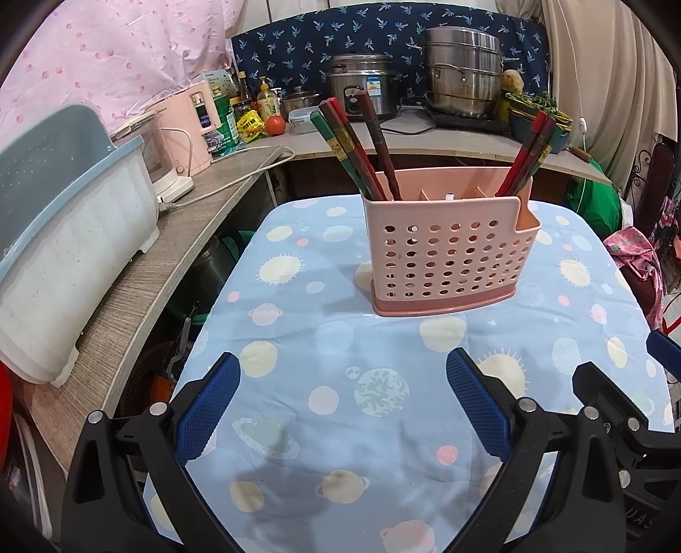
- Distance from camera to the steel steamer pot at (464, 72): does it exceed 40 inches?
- No.
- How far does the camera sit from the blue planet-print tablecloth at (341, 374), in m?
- It's 0.248 metres away.
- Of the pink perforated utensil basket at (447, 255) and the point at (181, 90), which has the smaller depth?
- It looks like the pink perforated utensil basket at (447, 255) is nearer.
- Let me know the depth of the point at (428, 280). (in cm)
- I'd say 25.1 centimetres.
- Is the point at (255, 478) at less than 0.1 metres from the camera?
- No.
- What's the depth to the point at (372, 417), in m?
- The point at (372, 417) sits about 0.213 metres away.
